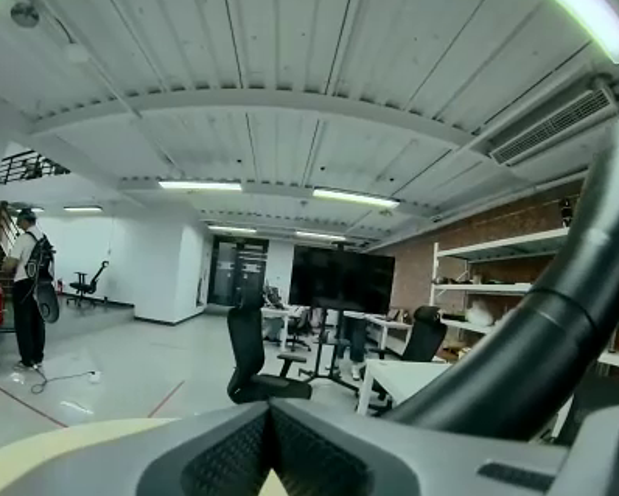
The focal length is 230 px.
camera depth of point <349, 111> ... 2103 mm
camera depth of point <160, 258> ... 4563 mm
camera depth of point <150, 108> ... 1879 mm
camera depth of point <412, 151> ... 2852 mm
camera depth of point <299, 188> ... 4291 mm
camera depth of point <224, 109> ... 2017 mm
